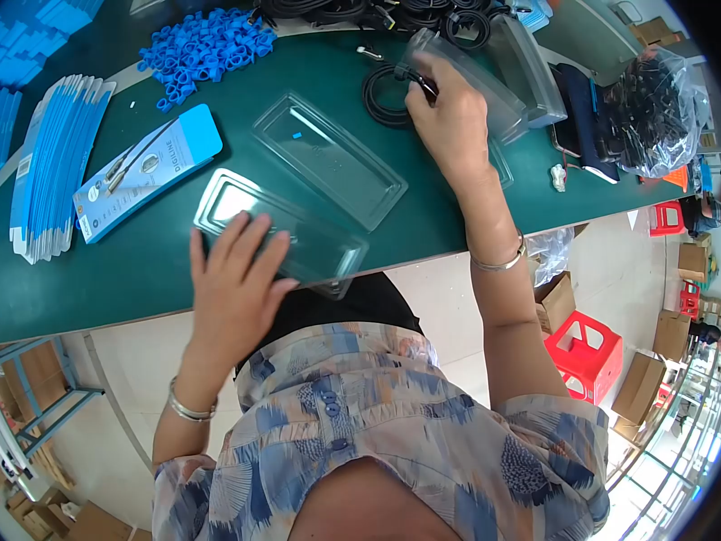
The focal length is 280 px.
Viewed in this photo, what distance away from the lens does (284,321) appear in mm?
400

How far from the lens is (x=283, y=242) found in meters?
0.242

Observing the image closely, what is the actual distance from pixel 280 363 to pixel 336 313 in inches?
4.35

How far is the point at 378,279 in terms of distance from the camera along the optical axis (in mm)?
517

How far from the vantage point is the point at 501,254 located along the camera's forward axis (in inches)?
10.14

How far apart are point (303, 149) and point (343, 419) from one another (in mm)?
257

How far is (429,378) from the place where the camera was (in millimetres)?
237

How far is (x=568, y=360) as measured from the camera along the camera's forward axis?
115.8 cm

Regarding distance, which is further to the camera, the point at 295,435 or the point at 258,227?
the point at 258,227

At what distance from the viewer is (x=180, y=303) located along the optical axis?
0.248m

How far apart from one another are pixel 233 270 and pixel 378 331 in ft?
0.792

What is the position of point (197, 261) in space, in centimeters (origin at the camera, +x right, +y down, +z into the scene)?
(-14.7, -0.9, 22.0)

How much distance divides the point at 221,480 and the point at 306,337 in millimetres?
234

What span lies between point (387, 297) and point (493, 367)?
23.4cm

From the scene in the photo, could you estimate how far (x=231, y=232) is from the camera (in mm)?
222

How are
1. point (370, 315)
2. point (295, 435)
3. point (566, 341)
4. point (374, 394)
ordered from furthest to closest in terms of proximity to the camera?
point (566, 341), point (370, 315), point (374, 394), point (295, 435)

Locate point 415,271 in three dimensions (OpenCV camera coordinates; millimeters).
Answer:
(220, 3, 1099)

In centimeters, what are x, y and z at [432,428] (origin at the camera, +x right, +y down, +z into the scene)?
(5.9, 12.3, 18.7)

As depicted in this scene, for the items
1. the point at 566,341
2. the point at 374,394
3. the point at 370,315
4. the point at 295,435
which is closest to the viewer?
the point at 295,435

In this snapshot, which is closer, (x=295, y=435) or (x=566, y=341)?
(x=295, y=435)

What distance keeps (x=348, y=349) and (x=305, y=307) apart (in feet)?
0.306

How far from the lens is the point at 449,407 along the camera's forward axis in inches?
8.03
